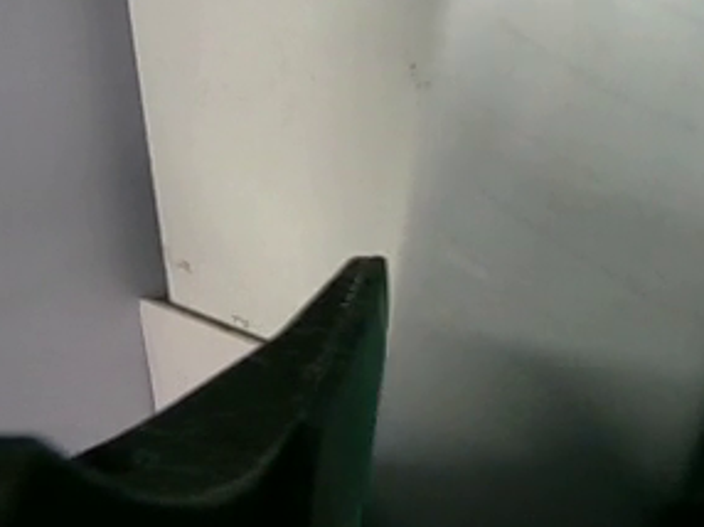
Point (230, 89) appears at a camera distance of 51.2 cm.
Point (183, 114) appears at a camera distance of 56.5 cm.
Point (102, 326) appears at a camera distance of 65.4 cm.
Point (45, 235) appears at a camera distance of 62.4 cm.
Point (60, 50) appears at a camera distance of 61.2 cm.
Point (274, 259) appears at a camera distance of 51.2 cm.
